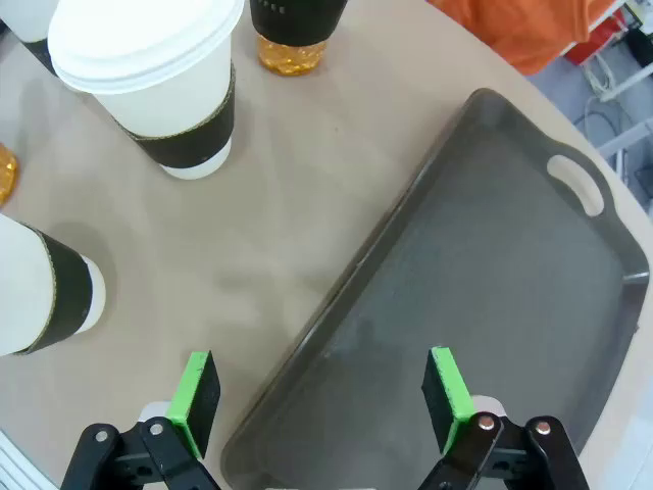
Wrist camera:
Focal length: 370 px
Looking at this photo, what's the depth of point (466,337)?
[1] 280 millimeters [2] 402 millimeters
Answer:
1
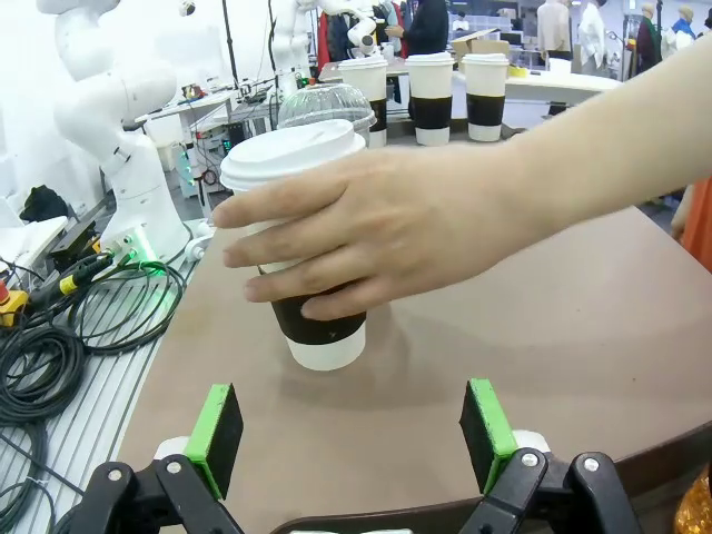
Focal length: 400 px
Looking at this photo, what's the depth of point (535,426)?
[1] 27 millimeters [2] 236 millimeters [3] 115 millimeters [4] 56 millimeters
Answer:
2
